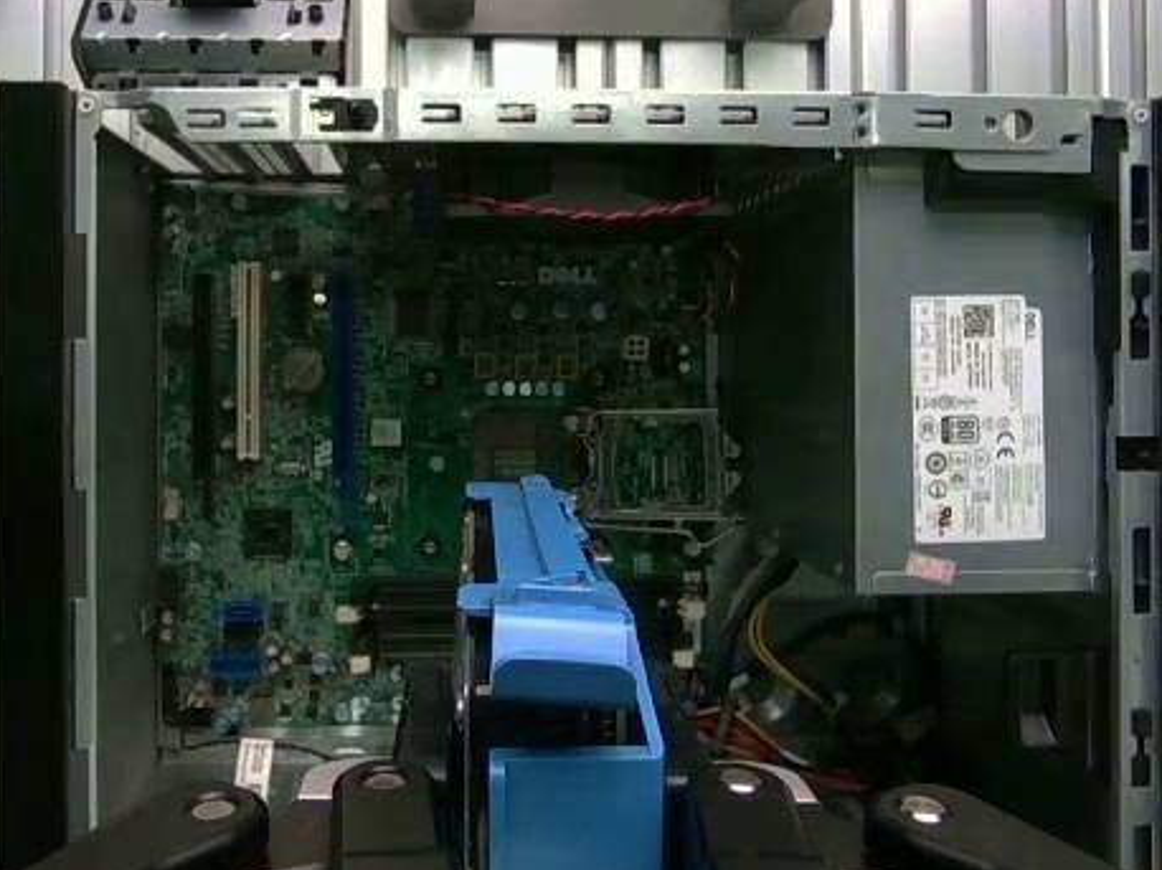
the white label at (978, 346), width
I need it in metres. Somewhere near 0.041 metres.
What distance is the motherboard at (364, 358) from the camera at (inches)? 17.6 inches or so.
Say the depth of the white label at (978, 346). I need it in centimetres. That's 31.4 centimetres.
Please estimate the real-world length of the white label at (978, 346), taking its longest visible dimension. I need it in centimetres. 7.7 centimetres end to end.
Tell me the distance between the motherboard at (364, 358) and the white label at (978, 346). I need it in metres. Just about 0.246 metres.
